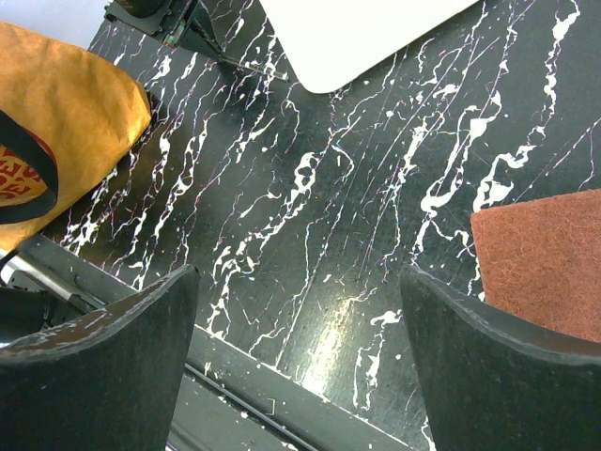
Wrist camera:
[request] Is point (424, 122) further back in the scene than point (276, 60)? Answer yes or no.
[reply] No.
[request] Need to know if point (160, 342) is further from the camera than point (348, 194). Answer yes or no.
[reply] No.
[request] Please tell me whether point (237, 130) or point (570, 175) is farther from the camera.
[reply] Point (237, 130).
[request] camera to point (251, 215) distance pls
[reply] About 14.9 inches.
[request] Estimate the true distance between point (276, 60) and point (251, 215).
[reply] About 7.8 inches.
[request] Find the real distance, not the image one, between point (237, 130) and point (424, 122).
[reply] About 8.3 inches.
